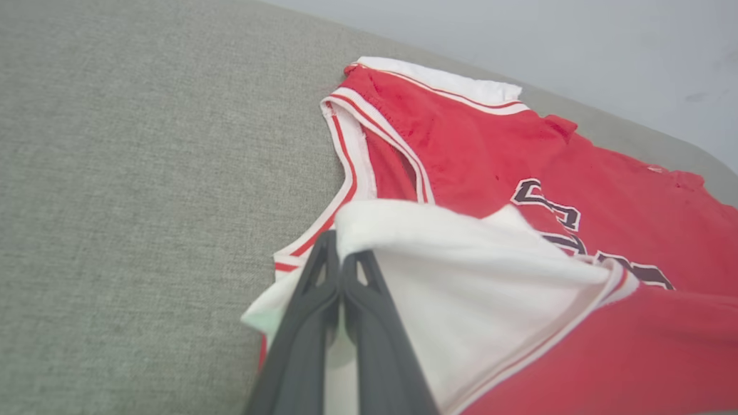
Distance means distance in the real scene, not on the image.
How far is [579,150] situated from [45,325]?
0.41 metres

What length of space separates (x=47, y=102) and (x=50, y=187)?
61 millimetres

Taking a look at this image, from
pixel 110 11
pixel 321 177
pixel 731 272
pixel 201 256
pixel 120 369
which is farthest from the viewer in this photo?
pixel 731 272

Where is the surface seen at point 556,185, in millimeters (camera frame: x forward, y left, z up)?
(295, -154, 19)

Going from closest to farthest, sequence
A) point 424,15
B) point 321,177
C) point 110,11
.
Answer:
point 321,177 → point 110,11 → point 424,15

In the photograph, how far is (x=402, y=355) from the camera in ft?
0.21

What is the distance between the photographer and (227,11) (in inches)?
11.85

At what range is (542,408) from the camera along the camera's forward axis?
184mm

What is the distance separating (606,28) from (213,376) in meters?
0.71

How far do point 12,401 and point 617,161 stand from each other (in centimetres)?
46.4

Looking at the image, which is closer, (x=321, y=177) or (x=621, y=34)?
(x=321, y=177)

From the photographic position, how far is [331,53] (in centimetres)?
31.2

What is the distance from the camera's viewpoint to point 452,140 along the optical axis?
26.4cm

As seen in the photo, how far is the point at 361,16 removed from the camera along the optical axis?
520 mm

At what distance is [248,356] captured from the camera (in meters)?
0.15

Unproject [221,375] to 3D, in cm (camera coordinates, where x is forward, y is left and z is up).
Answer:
(13.9, 6.1, -6.9)

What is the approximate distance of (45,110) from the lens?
0.18 metres

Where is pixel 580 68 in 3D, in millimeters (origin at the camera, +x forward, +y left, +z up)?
(625, -369, 243)

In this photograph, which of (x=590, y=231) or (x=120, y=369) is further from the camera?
(x=590, y=231)

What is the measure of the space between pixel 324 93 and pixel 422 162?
0.09 metres

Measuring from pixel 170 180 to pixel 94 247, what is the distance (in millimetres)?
49

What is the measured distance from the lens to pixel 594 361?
0.649 ft
